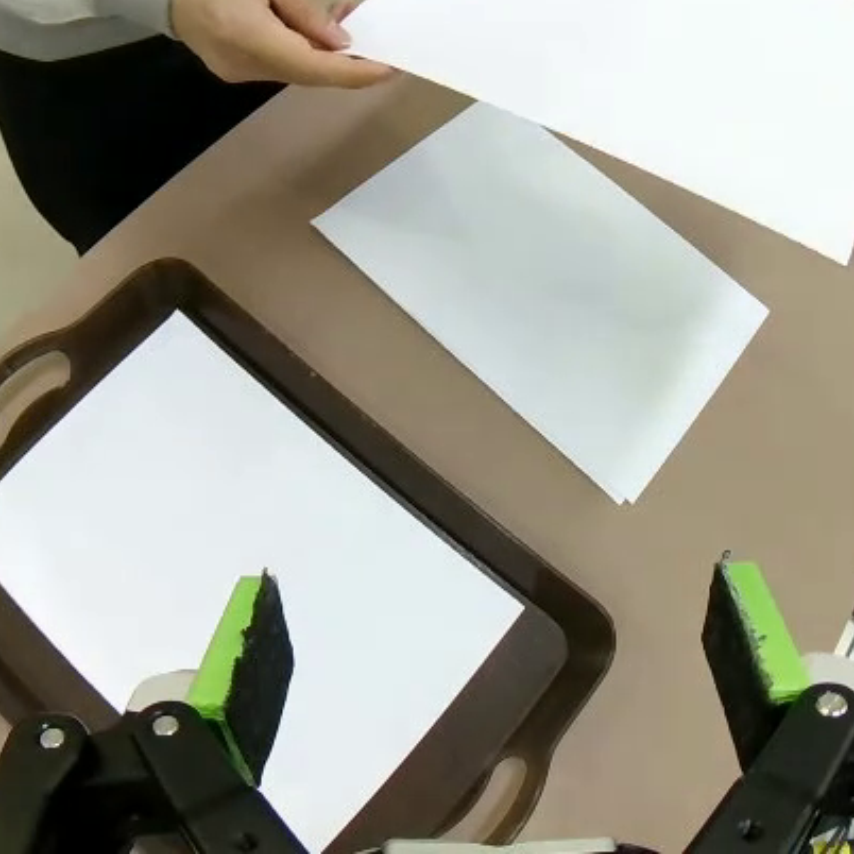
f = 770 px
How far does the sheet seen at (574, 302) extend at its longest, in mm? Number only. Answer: 296
